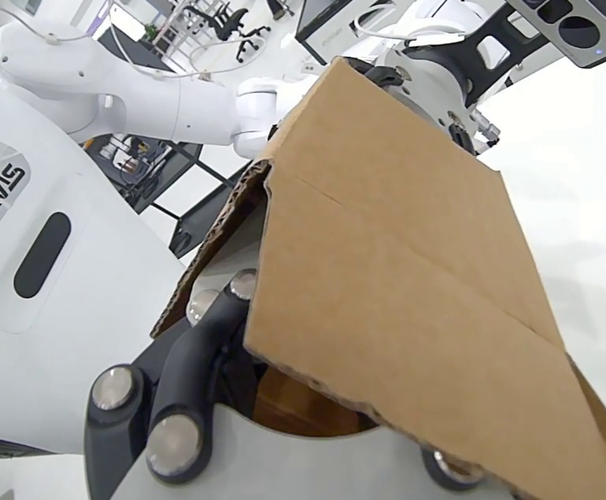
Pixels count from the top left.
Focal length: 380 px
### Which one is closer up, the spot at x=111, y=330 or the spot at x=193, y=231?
the spot at x=111, y=330

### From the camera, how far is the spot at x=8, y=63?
378 millimeters

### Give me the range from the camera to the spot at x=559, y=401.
79 millimeters

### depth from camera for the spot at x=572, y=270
448 millimeters

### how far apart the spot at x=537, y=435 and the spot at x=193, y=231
2223 millimeters

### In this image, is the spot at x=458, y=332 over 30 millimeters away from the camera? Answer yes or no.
yes

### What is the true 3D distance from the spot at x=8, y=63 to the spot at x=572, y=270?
683 millimeters

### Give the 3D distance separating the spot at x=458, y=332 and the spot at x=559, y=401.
27 millimeters

